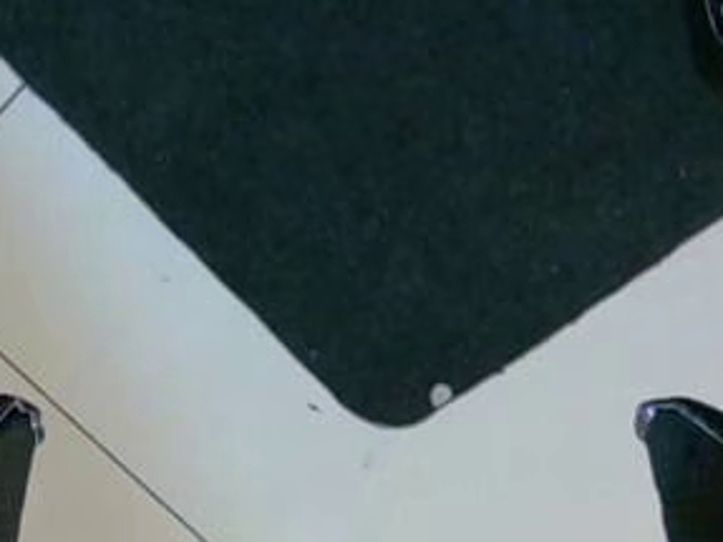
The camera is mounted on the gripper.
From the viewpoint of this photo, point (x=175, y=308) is 72.2 cm away.
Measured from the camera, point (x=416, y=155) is 68.4 cm away.
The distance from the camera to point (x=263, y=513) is 78.1 cm.
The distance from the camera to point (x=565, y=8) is 63.9 cm.
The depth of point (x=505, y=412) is 72.3 cm.
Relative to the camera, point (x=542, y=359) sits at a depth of 70.6 cm.
